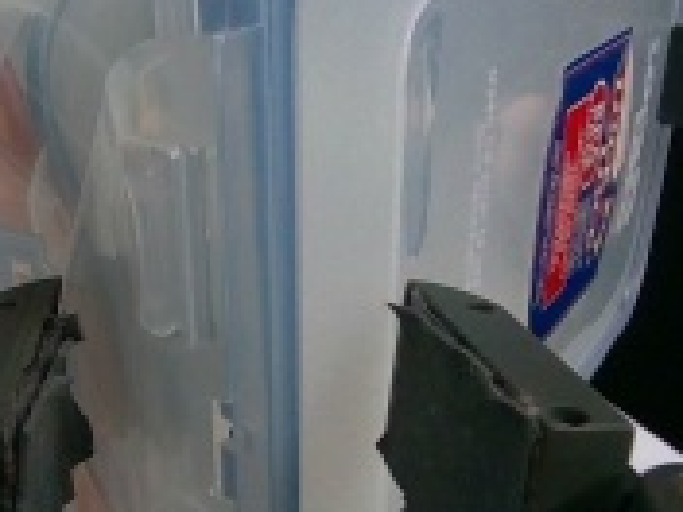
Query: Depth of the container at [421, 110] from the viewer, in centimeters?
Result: 12.9 cm
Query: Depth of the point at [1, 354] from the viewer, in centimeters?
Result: 8.4 cm
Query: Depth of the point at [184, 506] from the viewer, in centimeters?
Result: 11.1 cm
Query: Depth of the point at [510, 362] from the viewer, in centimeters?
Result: 9.0 cm
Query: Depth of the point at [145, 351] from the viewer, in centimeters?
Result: 10.4 cm
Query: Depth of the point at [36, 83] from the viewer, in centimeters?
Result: 10.6 cm
